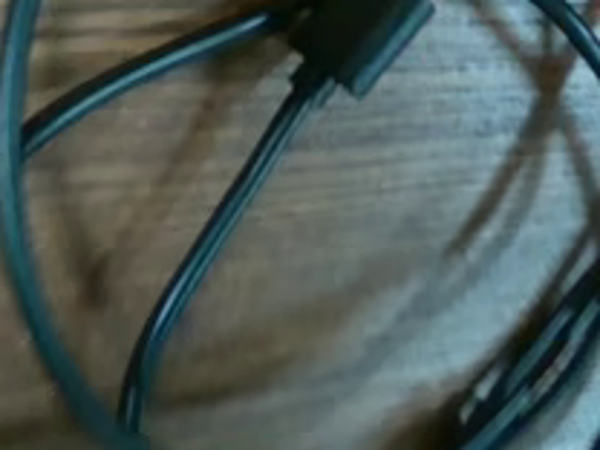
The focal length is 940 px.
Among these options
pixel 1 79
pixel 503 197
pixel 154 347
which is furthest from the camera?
pixel 503 197

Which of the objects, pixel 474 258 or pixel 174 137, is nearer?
pixel 174 137

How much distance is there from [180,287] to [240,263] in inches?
0.42

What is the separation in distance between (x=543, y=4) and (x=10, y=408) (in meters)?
0.10

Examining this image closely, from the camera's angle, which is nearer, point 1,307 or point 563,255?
point 1,307

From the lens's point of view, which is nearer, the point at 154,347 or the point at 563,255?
the point at 154,347

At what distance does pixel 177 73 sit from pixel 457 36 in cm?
4.7

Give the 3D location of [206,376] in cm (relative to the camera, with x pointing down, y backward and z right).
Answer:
(2.3, -14.5, -1.4)

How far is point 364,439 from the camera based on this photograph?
162 mm

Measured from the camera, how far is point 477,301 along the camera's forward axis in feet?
0.54

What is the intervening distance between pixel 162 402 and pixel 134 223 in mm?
29

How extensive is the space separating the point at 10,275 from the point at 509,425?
95mm

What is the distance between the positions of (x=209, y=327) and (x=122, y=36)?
0.04 metres

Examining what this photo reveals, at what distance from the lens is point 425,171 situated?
0.15 metres

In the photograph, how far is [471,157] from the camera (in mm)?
156

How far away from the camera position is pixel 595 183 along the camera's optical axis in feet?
0.56

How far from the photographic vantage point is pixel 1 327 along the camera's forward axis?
12.9 cm

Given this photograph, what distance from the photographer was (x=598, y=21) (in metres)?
0.16

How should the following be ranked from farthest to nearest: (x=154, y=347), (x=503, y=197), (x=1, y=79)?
(x=503, y=197), (x=154, y=347), (x=1, y=79)

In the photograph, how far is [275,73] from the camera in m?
0.14

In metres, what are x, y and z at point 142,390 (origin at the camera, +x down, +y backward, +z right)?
(0.024, -0.139, -0.023)

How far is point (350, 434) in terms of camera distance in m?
0.16

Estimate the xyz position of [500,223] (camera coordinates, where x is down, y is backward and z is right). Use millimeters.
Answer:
(0, -162, 35)
